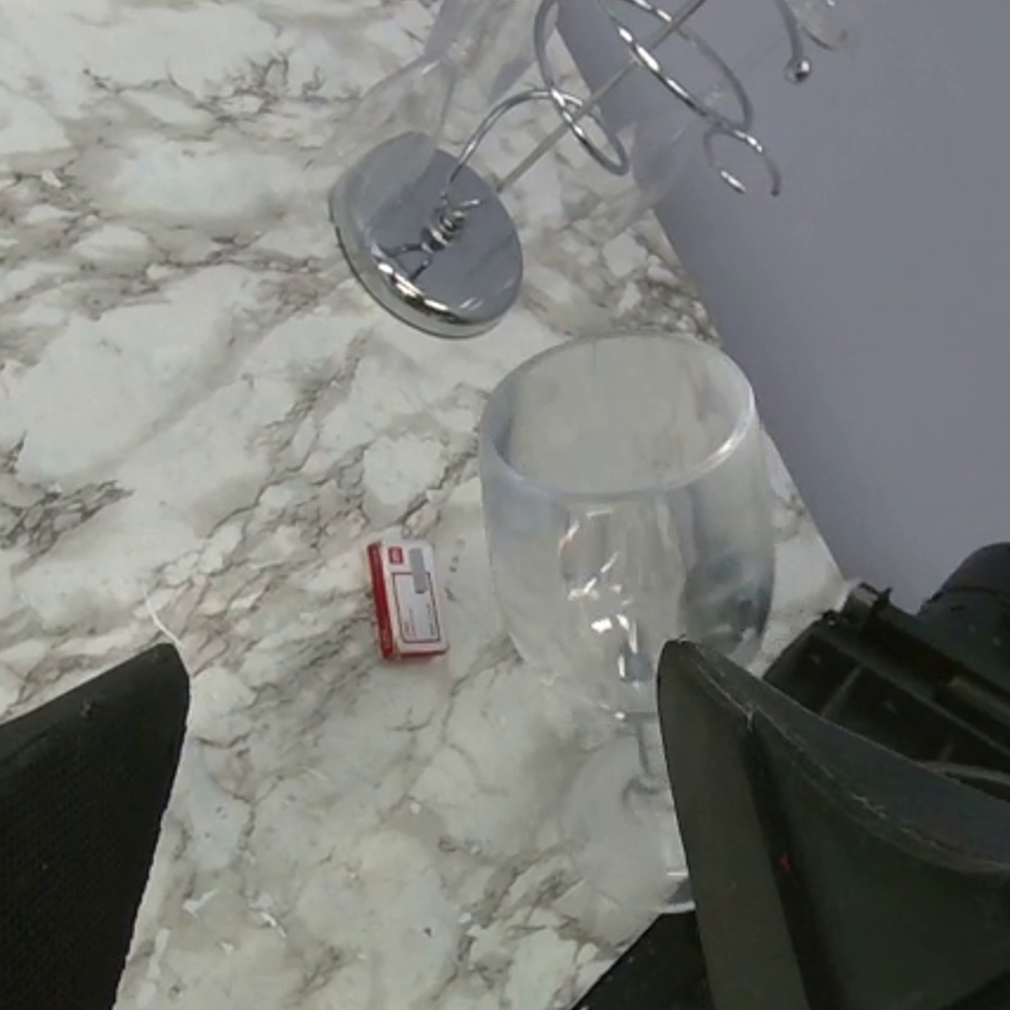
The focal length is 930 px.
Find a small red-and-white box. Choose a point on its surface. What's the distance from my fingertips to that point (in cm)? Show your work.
Where the fingertips would meet: pixel (422, 662), depth ≈ 14.9 cm
Small red-and-white box: pixel (408, 618), depth ≈ 54.0 cm
Ahead = object depth - fingertip depth = 54.0 - 14.9 = 39.1 cm
Right of the fingertips ≈ -2.7 cm
Down from the fingertips ≈ 2.3 cm
Distance = √(ahead² + right² + down²) = √(39.1² + (-2.7)² + 2.3²) = 39.3 cm
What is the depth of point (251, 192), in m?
0.585
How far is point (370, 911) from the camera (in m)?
0.490
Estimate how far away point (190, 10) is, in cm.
60.1
